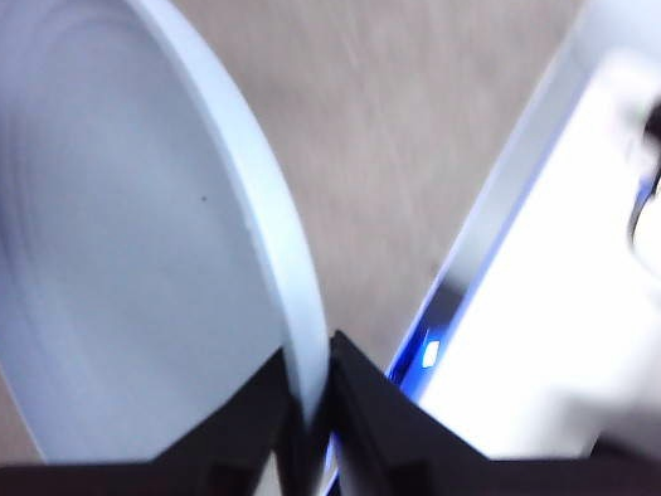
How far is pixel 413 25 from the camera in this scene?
1.545 feet

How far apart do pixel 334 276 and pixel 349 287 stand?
0.046ft

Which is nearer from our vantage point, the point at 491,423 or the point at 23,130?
the point at 23,130

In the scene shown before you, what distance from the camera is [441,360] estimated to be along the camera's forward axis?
1.395 ft

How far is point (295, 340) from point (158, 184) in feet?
0.261

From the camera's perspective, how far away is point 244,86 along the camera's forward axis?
44.1 cm

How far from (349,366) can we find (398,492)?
4.6 centimetres

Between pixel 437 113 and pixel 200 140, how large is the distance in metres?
0.352

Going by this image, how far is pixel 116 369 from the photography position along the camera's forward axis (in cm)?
20.2

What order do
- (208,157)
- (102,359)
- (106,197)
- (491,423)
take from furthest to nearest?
(491,423) > (102,359) > (106,197) > (208,157)

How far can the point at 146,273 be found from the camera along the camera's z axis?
0.176m

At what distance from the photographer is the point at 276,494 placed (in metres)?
0.086

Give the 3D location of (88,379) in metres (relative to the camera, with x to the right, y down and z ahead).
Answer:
(-0.089, 0.049, 0.211)

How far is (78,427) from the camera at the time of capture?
8.27 inches

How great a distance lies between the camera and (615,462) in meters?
0.058

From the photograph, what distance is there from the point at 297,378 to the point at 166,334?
0.088 m

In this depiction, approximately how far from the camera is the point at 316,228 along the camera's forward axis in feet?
1.410

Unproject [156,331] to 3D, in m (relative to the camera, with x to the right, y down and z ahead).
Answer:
(-0.055, 0.027, 0.182)

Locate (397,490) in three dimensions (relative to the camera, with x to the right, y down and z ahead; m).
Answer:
(0.007, 0.027, 0.064)

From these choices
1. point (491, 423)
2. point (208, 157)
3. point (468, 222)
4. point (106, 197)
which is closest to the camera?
point (208, 157)

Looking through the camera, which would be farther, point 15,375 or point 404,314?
point 404,314

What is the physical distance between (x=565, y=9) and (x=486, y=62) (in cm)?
9.2

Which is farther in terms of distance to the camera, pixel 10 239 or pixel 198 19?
pixel 198 19
